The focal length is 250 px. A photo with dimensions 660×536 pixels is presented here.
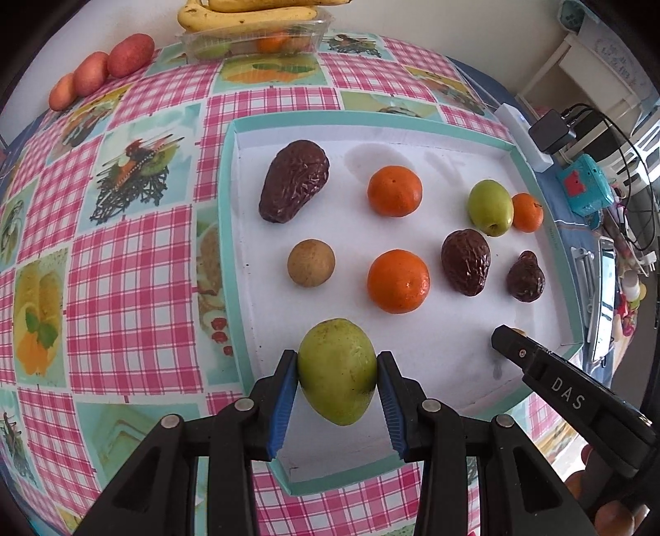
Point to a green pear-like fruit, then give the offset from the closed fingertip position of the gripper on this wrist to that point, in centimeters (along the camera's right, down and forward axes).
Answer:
(336, 371), offset (0.1, 0.0, -2.7)

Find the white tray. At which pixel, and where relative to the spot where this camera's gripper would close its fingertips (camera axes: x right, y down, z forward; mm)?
[429, 351], offset (62, 5, 24)

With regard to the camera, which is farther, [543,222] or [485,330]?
[543,222]

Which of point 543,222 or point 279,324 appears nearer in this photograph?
point 279,324

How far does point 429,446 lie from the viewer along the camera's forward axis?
6.1 cm

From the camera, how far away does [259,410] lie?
7.4 cm

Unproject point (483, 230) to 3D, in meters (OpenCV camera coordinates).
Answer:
(0.117, -0.047, 0.171)

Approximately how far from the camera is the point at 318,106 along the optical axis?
18.5 cm

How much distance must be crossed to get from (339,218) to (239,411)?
0.428 feet

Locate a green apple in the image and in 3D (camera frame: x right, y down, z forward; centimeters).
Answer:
(490, 207), at (11.7, -6.2, 15.6)

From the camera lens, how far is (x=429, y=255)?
17.0 centimetres

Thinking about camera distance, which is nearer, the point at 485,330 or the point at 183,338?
the point at 183,338

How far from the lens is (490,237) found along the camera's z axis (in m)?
0.188

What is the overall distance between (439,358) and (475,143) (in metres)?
0.215

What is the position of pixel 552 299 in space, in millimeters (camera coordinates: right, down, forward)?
(231, 10, 194)

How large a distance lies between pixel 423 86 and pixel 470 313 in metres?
0.278

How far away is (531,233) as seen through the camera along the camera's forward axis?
206 millimetres

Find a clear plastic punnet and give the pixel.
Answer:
[251, 41]

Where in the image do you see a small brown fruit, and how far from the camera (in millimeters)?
(310, 262), 129 millimeters

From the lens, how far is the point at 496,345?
0.159 m

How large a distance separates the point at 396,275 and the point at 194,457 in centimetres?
12.1

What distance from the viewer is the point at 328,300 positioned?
0.149 meters

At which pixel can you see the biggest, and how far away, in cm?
(295,188), 13.5 cm
